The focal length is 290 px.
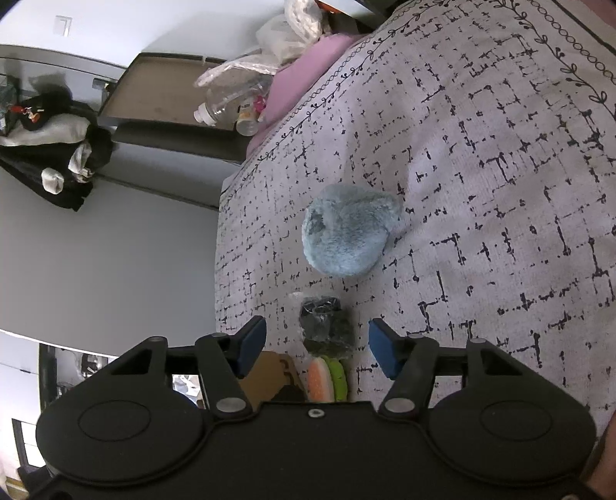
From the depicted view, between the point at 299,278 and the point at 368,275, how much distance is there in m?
0.118

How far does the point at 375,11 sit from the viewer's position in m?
0.459

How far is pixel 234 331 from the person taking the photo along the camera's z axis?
0.499m

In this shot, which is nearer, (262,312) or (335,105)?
(335,105)

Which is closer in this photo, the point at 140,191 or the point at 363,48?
the point at 363,48

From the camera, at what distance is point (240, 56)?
55.0 cm

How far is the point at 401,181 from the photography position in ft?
0.833

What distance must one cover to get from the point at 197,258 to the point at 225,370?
159.3cm

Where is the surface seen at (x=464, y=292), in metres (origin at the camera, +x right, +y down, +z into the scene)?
(0.107, 0.027, 0.186)

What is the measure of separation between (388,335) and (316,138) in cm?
34.8

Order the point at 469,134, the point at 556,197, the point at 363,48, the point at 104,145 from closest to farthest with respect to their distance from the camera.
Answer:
the point at 556,197 → the point at 469,134 → the point at 363,48 → the point at 104,145

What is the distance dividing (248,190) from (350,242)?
1.168ft

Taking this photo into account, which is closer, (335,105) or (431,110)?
(431,110)

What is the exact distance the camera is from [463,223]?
196mm

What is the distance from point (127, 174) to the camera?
4.185ft

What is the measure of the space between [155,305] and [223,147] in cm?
98.9

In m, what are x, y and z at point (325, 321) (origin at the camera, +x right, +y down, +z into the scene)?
(0.009, 0.065, 0.271)

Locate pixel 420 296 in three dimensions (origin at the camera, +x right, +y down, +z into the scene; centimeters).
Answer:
(8.1, 3.3, 21.2)

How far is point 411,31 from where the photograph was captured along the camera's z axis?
0.838 ft

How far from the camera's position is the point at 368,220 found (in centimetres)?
22.8

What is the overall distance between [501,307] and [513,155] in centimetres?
11.1

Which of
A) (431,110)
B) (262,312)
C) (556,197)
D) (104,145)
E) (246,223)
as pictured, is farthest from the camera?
(104,145)

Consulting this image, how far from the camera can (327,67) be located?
0.427 m
